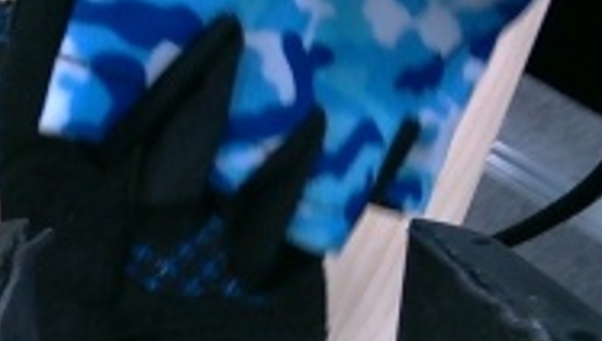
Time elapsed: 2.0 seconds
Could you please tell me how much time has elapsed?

2.0 seconds

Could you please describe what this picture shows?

A blurry close-up shows blue and white camouflage-patterned material with dark pointed shapes in front of it, beside pale strips that look like wood.

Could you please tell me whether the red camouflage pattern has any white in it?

It's blue, not red, with white patches.

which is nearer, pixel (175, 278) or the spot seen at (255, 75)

spot seen at (255, 75)

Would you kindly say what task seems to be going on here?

The gripper seems to be handling or reaching for some patterned material, though the exact task isn't clear.

